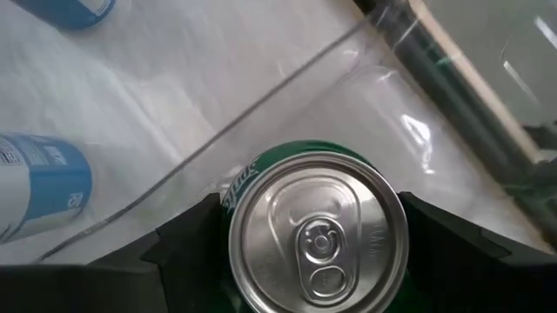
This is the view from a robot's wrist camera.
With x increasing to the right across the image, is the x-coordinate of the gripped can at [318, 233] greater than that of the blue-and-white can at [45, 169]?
yes
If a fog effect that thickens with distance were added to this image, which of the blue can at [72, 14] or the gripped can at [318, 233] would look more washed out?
the blue can
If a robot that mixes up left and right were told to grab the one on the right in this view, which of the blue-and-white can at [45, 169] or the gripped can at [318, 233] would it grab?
the blue-and-white can
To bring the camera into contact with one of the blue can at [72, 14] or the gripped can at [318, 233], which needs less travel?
the gripped can
